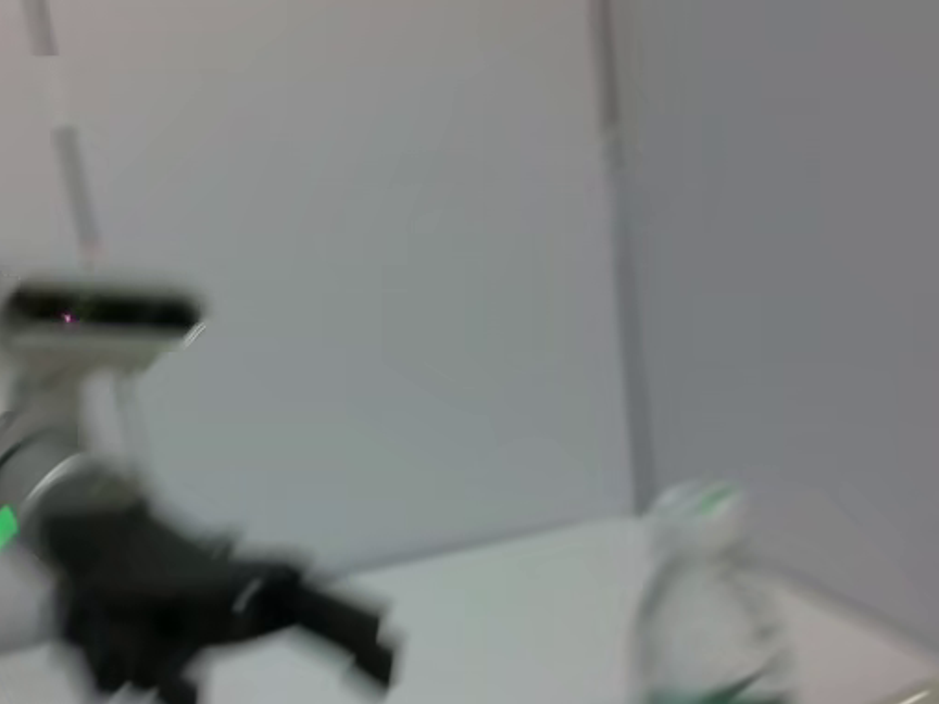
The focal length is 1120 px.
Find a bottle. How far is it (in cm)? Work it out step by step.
Location: (713, 658)
Edge pixels: (644, 690), (790, 680)
Apparent size = √((790 - 644)² + (690 - 680)²) = 146 px
Actual size ≈ 5.5 cm
Depth = focal length · actual size / apparent size = 1120 · 5.5 / 146 = 42.2 cm
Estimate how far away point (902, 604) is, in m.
0.676
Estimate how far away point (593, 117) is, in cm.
85.3
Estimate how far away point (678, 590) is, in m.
0.442
